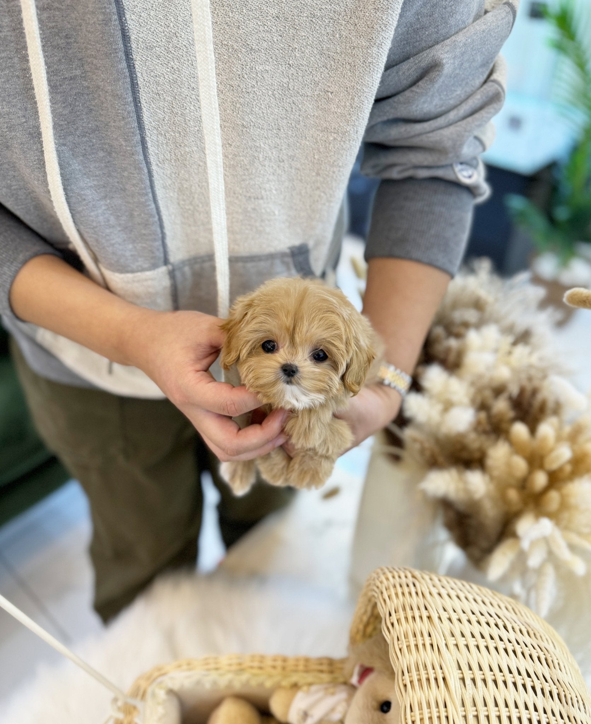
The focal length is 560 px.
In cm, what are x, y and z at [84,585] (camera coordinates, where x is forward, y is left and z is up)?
(134, 51, -54)

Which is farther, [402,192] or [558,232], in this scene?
[558,232]

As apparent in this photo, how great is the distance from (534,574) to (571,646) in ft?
0.30

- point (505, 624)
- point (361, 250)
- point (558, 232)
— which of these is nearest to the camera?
point (505, 624)

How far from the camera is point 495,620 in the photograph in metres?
0.51

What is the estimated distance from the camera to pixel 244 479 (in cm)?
56

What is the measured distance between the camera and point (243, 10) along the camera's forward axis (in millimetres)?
502

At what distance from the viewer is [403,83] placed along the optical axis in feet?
1.91

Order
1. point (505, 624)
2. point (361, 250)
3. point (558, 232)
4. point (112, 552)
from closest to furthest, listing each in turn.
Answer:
point (505, 624)
point (112, 552)
point (558, 232)
point (361, 250)

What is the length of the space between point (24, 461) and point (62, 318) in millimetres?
826

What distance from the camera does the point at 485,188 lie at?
2.33ft

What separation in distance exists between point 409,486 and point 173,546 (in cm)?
47

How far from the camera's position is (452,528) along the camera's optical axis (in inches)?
30.9

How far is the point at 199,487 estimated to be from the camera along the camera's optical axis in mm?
1061

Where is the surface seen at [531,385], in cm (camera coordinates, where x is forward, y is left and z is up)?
(76, -32, -3)

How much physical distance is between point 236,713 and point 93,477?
0.44 m

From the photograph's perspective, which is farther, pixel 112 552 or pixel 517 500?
pixel 112 552

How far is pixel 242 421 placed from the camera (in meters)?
0.54

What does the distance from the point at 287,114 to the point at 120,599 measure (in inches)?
35.2

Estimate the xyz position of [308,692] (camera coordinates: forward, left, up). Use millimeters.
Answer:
(651, -15, -385)

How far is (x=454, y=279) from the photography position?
31.4 inches

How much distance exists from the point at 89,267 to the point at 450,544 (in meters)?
0.66
